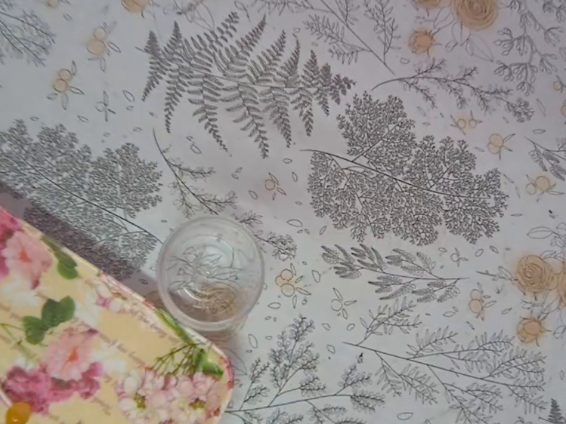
### Looking at the picture, what's the actual width of the empty jar, in centimetres?
7.6 cm

### Depth of the empty jar from the viewer, in centimetres?
36.5 cm

